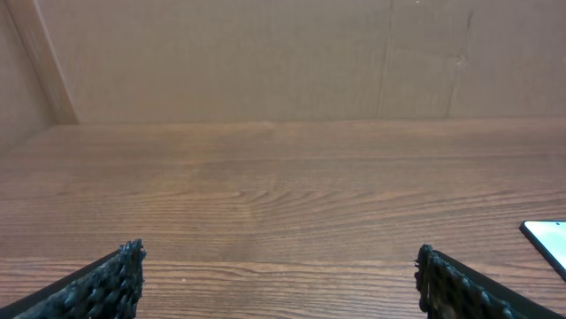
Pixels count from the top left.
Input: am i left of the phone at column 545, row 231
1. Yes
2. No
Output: 1
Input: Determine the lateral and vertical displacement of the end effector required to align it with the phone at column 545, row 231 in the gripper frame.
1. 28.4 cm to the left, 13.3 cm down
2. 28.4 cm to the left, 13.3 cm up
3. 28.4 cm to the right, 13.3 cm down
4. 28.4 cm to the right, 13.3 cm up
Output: 3
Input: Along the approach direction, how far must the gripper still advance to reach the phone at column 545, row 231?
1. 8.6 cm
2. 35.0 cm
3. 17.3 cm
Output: 3
